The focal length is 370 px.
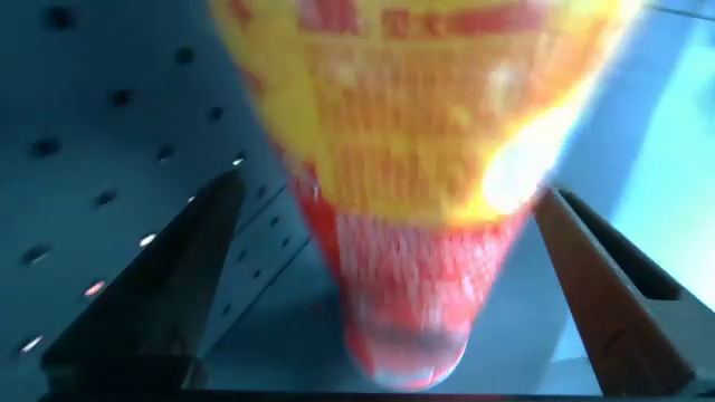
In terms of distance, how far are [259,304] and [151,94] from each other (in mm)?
133

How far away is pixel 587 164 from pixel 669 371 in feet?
0.771

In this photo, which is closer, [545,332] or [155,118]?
[155,118]

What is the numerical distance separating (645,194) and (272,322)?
0.257m

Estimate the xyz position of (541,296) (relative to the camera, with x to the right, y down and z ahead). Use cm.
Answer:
(10.5, 5.1, 20.7)

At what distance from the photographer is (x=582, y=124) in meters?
0.290

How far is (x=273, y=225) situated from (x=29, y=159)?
0.110 m

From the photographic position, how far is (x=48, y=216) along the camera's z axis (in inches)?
4.20

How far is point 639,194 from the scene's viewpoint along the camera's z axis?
0.246m

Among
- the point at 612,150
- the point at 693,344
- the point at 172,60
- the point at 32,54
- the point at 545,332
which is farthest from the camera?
the point at 612,150

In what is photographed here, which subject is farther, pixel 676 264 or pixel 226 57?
pixel 676 264

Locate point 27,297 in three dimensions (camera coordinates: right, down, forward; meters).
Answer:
(-0.101, 0.028, 0.112)

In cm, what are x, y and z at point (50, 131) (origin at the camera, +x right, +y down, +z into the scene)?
(-8.2, -2.1, 9.8)

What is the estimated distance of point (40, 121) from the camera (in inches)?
3.76

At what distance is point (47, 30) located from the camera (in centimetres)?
8.9

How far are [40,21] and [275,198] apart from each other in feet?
0.368

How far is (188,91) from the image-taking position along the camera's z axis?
0.124 meters

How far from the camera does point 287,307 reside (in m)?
0.211

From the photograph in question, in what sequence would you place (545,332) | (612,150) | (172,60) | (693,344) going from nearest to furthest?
(693,344) → (172,60) → (545,332) → (612,150)

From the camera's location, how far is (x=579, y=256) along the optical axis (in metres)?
0.097

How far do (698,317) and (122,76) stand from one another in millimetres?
153

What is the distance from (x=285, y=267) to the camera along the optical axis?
22.3 centimetres

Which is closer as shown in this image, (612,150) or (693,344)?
(693,344)
